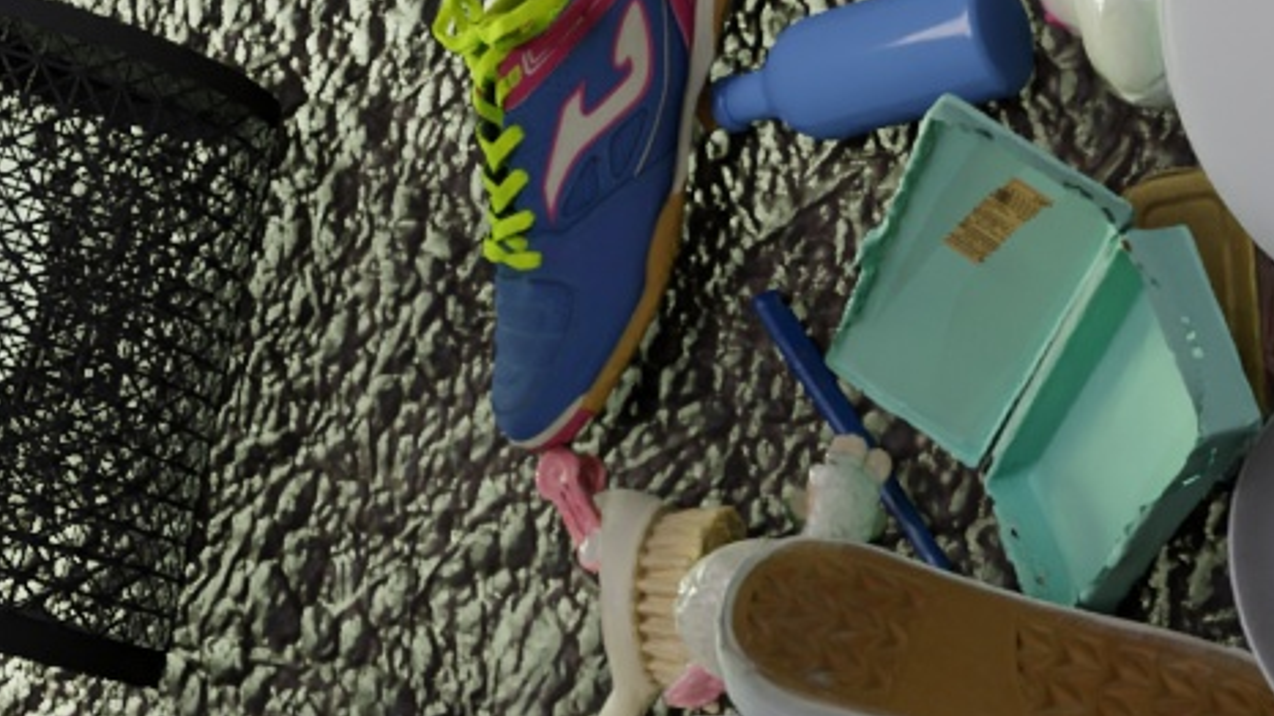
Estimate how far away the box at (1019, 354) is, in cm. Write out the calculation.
Opposite edges: (858, 259), (1233, 473)
Real span ≈ 13.4 cm
Span in pixels = √((1233 - 858)² + (473 - 259)²) = 432 px
Focal length ≈ 2510 px
Distance = focal length · real span / span in pixels = 2510 · 13.4 / 432 = 77.9 cm
